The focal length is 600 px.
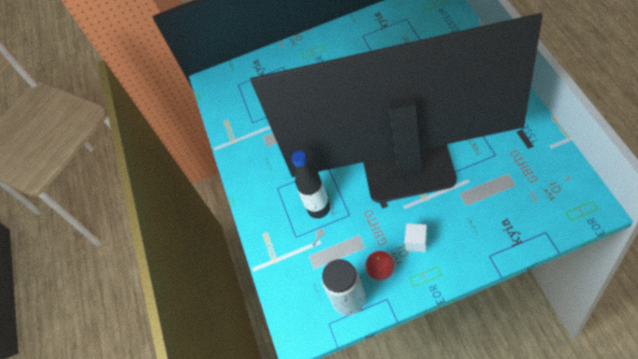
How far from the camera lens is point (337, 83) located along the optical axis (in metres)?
1.220

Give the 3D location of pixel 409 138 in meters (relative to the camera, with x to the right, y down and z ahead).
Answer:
(0.206, -0.093, 1.360)

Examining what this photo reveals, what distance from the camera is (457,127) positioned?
1392 mm

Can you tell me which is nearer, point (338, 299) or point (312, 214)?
point (338, 299)

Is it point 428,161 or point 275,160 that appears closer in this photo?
point 428,161

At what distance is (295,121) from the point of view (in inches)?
51.22

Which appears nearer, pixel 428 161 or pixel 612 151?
pixel 612 151

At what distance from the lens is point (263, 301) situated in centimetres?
139.6

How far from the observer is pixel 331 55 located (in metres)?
1.775

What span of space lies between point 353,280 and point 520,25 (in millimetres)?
602

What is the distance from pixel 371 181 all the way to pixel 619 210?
58.4 cm

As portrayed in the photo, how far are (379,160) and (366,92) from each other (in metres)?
0.316

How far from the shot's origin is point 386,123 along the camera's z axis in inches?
53.06

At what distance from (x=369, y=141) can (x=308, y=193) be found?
187 mm

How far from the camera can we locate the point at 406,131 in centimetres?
133.6

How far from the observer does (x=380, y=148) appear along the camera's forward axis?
1421 mm

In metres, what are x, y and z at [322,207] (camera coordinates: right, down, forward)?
(0.008, 0.067, 1.448)
